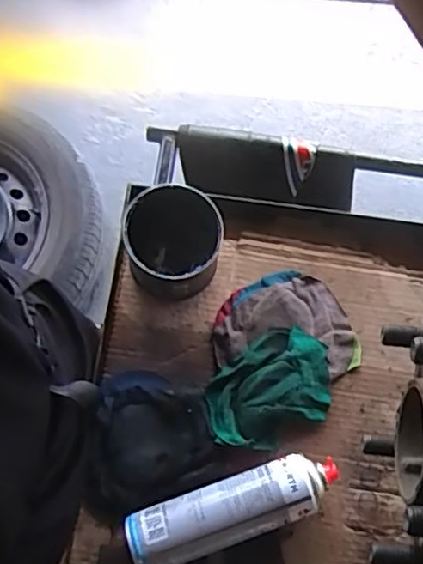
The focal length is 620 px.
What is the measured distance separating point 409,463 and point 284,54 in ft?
5.961

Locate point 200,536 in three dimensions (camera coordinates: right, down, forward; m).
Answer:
(-0.011, 0.253, 0.592)

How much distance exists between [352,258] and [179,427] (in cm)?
28.4

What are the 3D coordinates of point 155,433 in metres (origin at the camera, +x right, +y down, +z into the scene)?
(-0.062, 0.168, 0.671)

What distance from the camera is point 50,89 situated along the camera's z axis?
5.820 feet

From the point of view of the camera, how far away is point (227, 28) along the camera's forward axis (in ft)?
6.391

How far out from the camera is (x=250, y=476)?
0.623 meters

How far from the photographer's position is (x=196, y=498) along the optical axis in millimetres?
620

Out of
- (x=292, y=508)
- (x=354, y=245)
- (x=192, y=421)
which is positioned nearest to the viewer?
(x=292, y=508)

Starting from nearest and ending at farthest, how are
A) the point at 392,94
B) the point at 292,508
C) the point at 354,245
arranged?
1. the point at 292,508
2. the point at 354,245
3. the point at 392,94

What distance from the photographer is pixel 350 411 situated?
2.242 feet

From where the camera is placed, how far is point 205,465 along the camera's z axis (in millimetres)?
657

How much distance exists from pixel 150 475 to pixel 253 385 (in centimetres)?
14.8

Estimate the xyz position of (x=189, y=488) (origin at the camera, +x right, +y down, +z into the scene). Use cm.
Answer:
(-2.4, 22.0, 64.3)

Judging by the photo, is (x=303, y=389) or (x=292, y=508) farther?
(x=303, y=389)

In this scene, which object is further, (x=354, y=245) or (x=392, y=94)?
(x=392, y=94)

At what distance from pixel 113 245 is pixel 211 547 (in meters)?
1.046

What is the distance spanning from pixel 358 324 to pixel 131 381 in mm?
268

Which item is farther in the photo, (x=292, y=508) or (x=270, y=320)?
(x=270, y=320)

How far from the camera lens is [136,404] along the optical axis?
0.684 metres

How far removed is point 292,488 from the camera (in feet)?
1.967

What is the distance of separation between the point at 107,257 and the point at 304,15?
926 mm

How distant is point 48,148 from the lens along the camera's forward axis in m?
1.508
